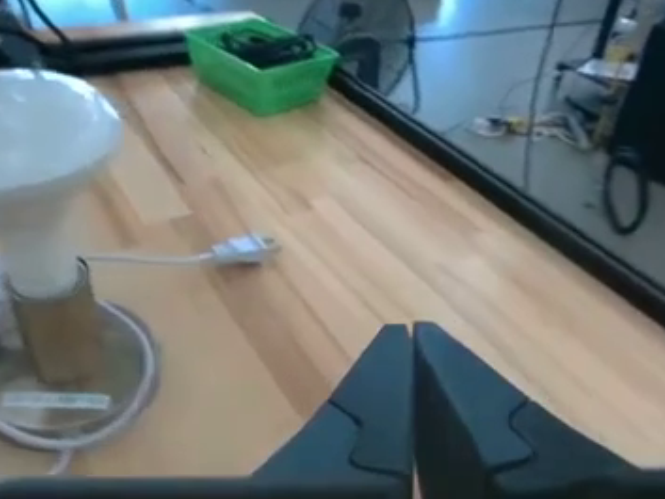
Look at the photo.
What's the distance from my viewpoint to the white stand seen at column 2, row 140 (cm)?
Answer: 24.5 centimeters
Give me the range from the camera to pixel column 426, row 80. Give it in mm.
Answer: 3142 millimeters
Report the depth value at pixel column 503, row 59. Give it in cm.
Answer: 348.9 centimeters
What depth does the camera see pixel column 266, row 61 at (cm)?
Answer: 67.9 centimeters
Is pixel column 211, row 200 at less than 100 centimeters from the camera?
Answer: yes
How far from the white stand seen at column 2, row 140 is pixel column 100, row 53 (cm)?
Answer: 53.7 centimeters
